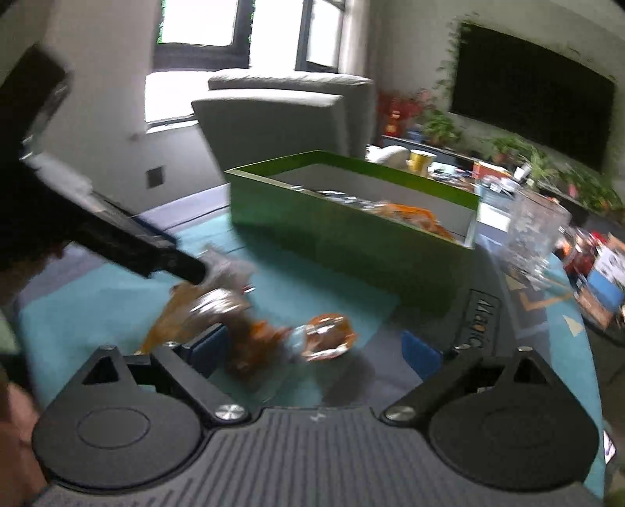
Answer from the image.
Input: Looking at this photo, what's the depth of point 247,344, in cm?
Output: It's about 16.3 cm away.
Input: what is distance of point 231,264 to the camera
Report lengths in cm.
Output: Maybe 22.6 cm.
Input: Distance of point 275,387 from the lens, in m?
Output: Estimated at 0.164 m.
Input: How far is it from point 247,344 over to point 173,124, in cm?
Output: The distance is about 135.3 cm.
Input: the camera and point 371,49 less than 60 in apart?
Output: no
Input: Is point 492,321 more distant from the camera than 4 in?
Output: yes
